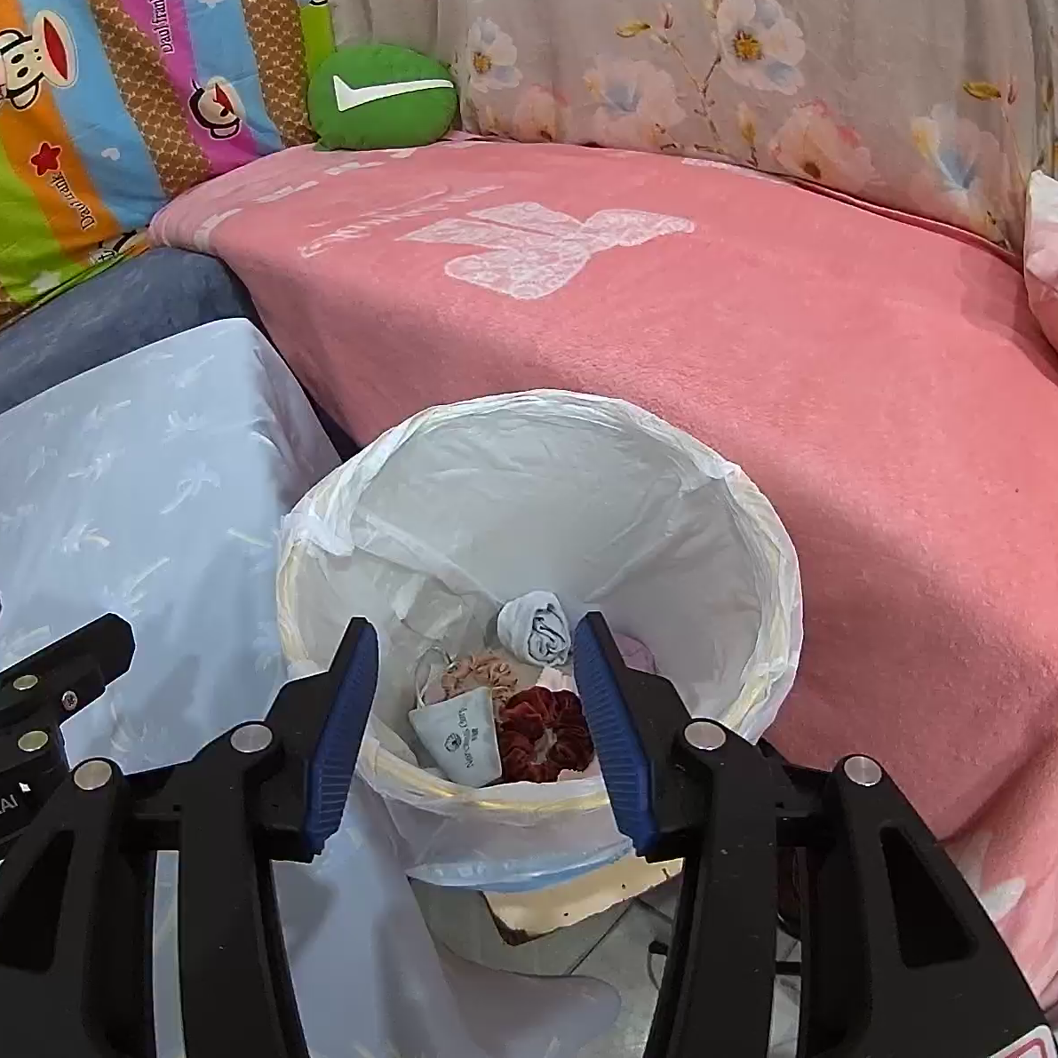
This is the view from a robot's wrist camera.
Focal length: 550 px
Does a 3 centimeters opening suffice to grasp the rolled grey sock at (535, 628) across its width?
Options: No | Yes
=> No
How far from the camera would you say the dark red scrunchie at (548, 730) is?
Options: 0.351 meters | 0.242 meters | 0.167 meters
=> 0.351 meters
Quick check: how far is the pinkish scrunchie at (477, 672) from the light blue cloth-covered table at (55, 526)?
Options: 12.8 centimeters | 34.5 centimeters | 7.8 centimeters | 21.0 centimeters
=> 34.5 centimeters
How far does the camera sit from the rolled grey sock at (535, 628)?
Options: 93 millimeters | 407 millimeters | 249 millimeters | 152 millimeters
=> 407 millimeters
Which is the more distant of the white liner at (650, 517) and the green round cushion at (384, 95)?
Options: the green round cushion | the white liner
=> the green round cushion
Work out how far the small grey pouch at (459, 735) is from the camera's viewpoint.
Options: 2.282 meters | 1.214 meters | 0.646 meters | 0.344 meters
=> 0.344 meters
